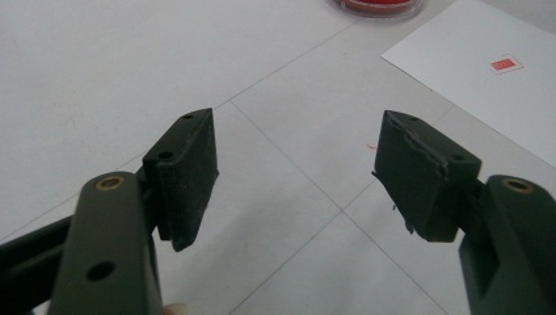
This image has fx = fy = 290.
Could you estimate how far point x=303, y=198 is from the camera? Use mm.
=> 140 millimetres.
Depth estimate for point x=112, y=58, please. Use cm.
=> 19.1 centimetres.
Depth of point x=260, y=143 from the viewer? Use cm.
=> 15.6 centimetres.
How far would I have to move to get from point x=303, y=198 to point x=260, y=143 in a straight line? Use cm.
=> 3.9 centimetres.
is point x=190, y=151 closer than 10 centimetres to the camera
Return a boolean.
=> True
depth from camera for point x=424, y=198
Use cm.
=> 8.1 centimetres.
